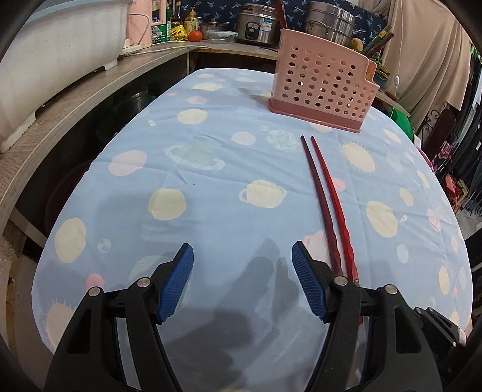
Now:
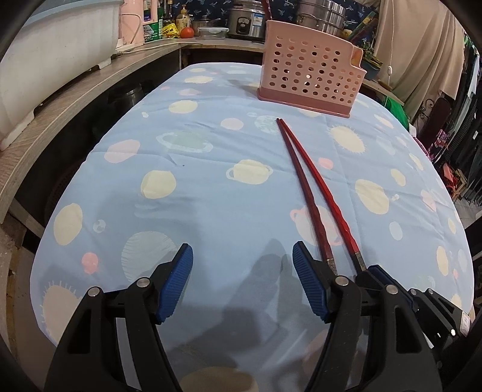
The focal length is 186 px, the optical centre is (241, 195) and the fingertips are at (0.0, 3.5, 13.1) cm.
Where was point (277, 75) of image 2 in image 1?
[290, 87]
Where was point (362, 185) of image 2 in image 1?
[373, 207]
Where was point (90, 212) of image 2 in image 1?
[93, 229]
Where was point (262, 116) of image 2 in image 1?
[274, 130]
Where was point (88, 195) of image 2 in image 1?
[91, 210]
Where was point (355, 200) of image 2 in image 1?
[366, 224]
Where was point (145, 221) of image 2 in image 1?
[153, 245]
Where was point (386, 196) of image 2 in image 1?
[395, 218]
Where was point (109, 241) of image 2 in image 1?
[115, 263]
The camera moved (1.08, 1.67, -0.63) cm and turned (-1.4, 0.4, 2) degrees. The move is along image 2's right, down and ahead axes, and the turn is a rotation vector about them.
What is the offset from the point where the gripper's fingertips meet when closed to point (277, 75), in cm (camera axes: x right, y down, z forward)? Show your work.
In image 1: (290, 87)
Lens distortion: too large to triangulate
Depth by eye ≈ 25.3 cm
Right of the camera ≈ 5.8 cm
Down from the camera ≈ -19.6 cm
From the fingertips = (right, down, depth) - fingertips = (5.8, -19.6, 25.3) - (0.0, 3.5, 13.1) = (5.8, -23.1, 12.2) cm
Would the fingertips close on that exact spot? no
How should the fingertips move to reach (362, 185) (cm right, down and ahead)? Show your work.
In image 1: (373, 207)
Lens distortion: too large to triangulate
Depth by eye ≈ 18.9 cm
Right of the camera ≈ 14.6 cm
Down from the camera ≈ -1.2 cm
From the fingertips = (right, down, depth) - fingertips = (14.6, -1.2, 18.9) - (0.0, 3.5, 13.1) = (14.6, -4.7, 5.8) cm
Would the fingertips close on that exact spot? no
